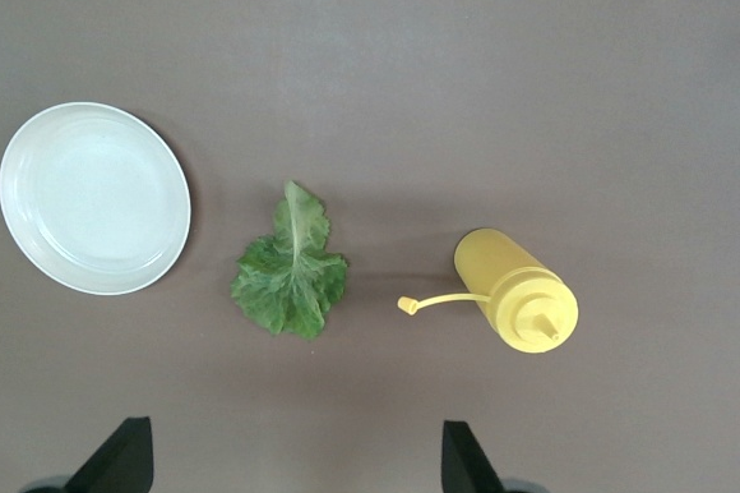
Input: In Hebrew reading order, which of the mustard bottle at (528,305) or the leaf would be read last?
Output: The leaf.
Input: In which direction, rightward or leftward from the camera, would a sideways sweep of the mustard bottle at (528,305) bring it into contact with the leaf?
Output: Leftward.
